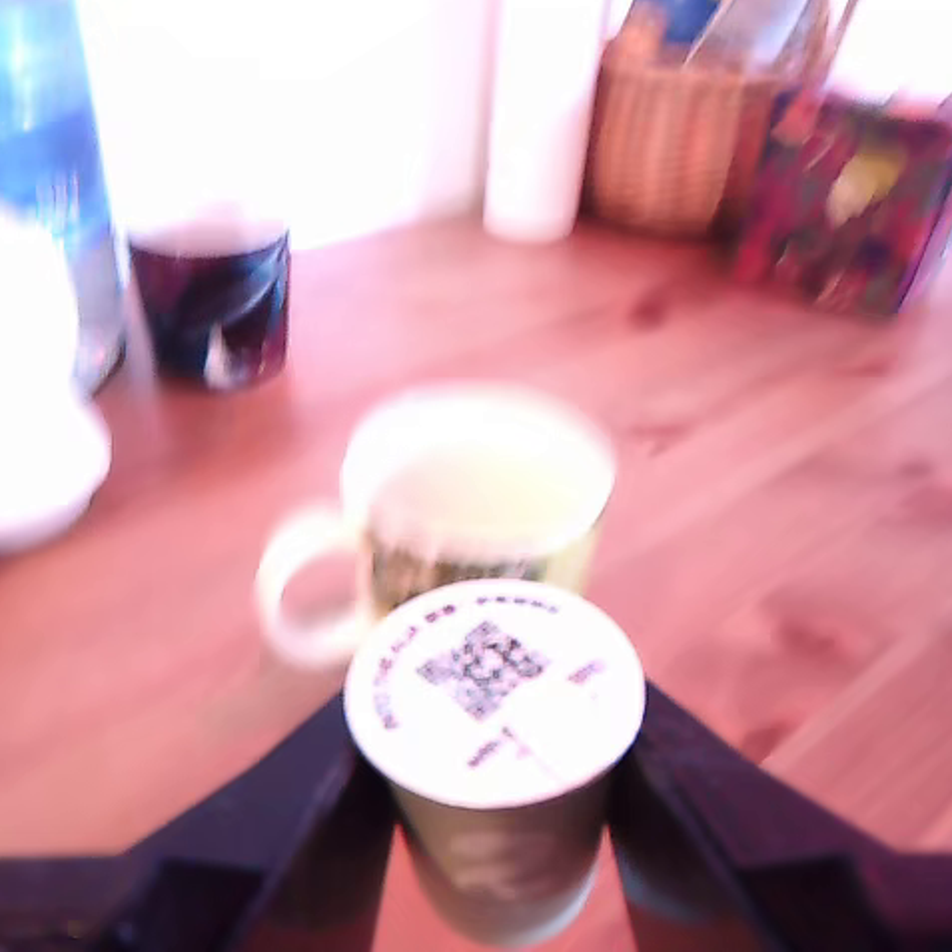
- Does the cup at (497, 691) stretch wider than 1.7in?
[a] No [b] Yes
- a
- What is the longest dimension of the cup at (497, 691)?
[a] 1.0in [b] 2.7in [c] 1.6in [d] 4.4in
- c
